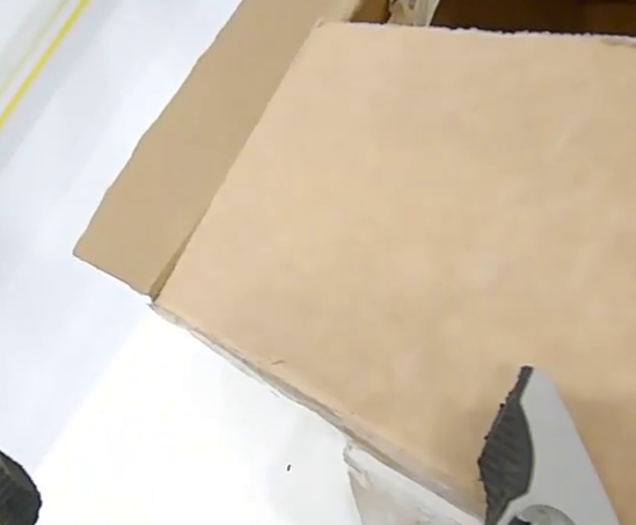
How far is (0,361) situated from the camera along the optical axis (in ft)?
5.178

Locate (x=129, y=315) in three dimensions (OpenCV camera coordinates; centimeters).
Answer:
(-49.3, 13.5, 141.0)

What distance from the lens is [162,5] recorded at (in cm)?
226.0

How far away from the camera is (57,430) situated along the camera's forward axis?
130.3 centimetres

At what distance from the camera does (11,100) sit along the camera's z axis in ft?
8.279

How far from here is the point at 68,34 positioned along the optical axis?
257.9cm

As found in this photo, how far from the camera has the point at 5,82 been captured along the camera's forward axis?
2535mm

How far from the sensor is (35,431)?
52.85 inches

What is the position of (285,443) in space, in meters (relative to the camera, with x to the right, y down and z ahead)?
(-0.056, 0.327, 0.982)

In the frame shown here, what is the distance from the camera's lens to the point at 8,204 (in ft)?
6.709

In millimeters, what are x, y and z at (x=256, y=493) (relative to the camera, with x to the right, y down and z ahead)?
(-106, 413, 952)

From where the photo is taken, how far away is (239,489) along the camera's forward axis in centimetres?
96.9
